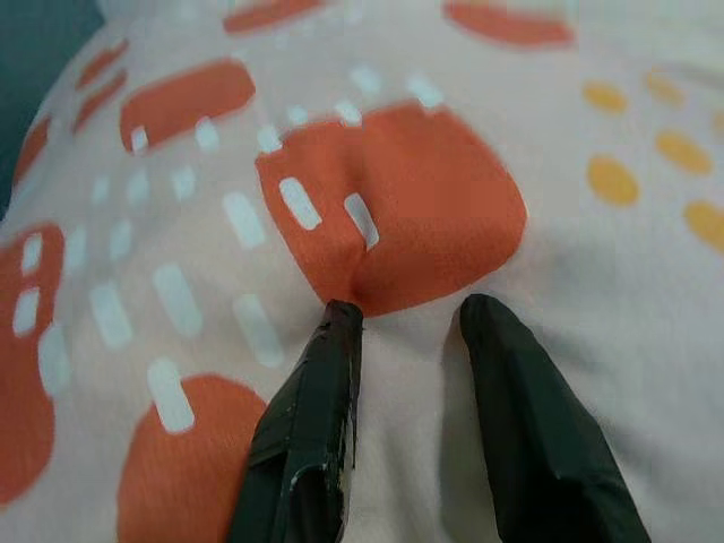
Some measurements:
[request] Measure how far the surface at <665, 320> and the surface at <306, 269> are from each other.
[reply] Straight-line distance, the surface at <665, 320> to the surface at <306, 269>: 7.8 centimetres.
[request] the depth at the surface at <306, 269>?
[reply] The surface at <306, 269> sits 10.9 centimetres from the camera.
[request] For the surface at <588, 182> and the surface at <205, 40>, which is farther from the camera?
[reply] Between the surface at <205, 40> and the surface at <588, 182>, the one that lies farther from the camera is the surface at <205, 40>.
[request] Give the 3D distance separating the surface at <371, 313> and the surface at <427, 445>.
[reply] From the surface at <371, 313> to the surface at <427, 445> it is 3.1 centimetres.
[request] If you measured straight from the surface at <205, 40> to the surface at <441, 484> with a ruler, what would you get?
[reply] Taking depth into account, the surface at <205, 40> and the surface at <441, 484> are 17.0 centimetres apart.
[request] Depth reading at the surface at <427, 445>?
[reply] The camera sees the surface at <427, 445> at a depth of 9.4 centimetres.
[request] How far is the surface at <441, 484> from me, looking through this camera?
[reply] The surface at <441, 484> is at a depth of 9.1 centimetres.
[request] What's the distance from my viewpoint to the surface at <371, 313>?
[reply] The z-distance from the camera to the surface at <371, 313> is 10.8 centimetres.
